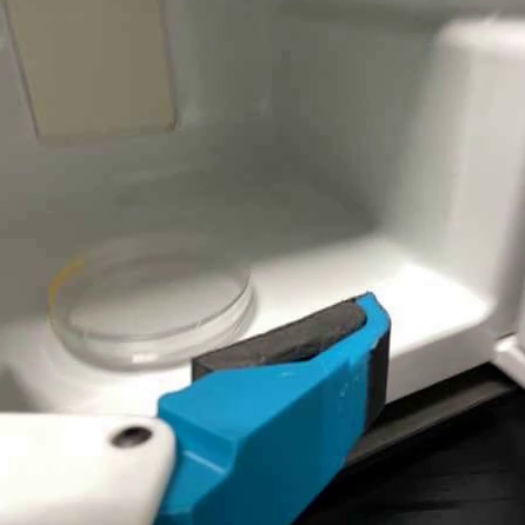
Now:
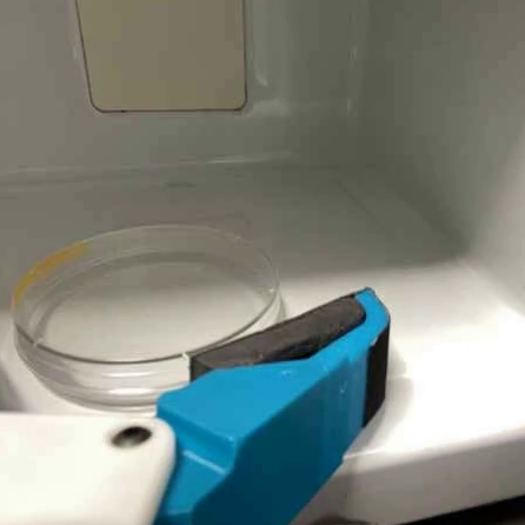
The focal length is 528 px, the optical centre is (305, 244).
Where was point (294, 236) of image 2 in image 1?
[241, 229]
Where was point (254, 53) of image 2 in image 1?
[179, 77]
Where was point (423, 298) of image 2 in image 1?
[350, 264]
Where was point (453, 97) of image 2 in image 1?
[351, 109]
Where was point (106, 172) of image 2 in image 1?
[58, 194]
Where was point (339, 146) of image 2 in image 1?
[259, 148]
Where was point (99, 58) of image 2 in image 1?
[42, 95]
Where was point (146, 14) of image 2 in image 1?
[81, 53]
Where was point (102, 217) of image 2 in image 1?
[72, 235]
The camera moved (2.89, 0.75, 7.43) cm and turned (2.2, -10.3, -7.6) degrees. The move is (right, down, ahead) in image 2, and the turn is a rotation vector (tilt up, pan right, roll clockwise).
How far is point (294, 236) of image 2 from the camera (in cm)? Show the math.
Same point in image 1: (241, 229)
Lens distortion: small
Without the rotation = (241, 229) rotated by (-2.2, 10.3, 7.6) degrees = (337, 247)
Disparity in x = 337 − 294 = 43 px
Pixels from centre = 337 − 305 = 32 px
Depth = (focal length × move right − pixels from centre × move ahead) / disparity = (528 × 2.89 − 32 × 7.43) / 43 = (1525.92 − 237.76) / 43 = 1288.16 / 43 = 30.0 cm
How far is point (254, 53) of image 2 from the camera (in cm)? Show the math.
Same point in image 1: (179, 77)
Lens distortion: small
Without the rotation = (179, 77) rotated by (-2.2, 10.3, 7.6) degrees = (298, 94)
Disparity in x = 298 − 254 = 44 px
Pixels from centre = 298 − 305 = -7 px
Depth = (focal length × move right − pixels from centre × move ahead) / disparity = (528 × 2.89 − (-7) × 7.43) / 44 = (1525.92 − (-52.01)) / 44 = 1577.93 / 44 = 35.9 cm
